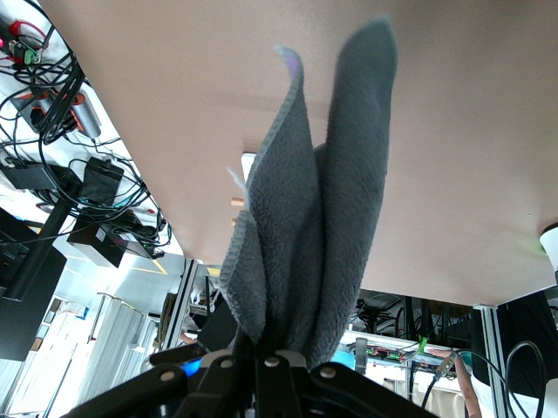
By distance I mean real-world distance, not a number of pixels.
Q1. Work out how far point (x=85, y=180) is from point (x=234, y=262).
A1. 89.4cm

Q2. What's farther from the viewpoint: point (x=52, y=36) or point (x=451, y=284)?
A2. Point (x=451, y=284)

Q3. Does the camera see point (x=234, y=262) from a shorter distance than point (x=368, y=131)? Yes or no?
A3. Yes

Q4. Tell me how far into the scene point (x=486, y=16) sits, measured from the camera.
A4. 38.1cm

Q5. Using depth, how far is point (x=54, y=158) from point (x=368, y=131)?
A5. 92.5cm

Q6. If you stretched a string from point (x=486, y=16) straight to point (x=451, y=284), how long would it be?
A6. 85.9cm

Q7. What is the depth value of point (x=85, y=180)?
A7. 86.9cm

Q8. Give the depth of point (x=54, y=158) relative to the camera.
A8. 84.7cm

